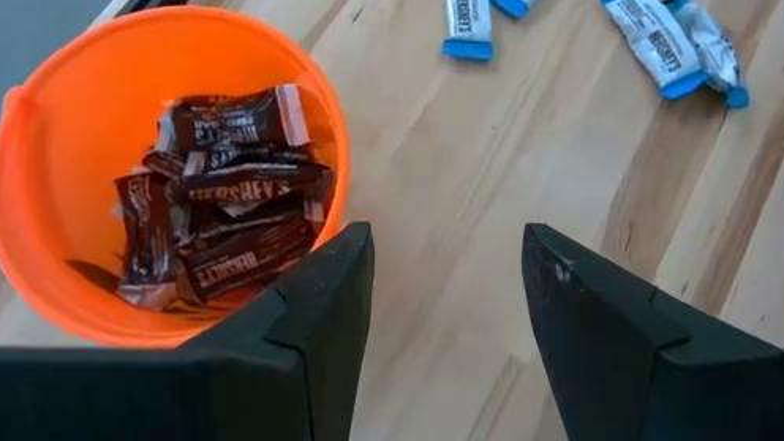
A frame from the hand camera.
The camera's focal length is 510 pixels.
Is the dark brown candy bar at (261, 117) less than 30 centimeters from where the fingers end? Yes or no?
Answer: Yes.
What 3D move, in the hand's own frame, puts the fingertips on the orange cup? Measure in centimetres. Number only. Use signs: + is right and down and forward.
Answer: (-12.9, -1.9, 15.3)
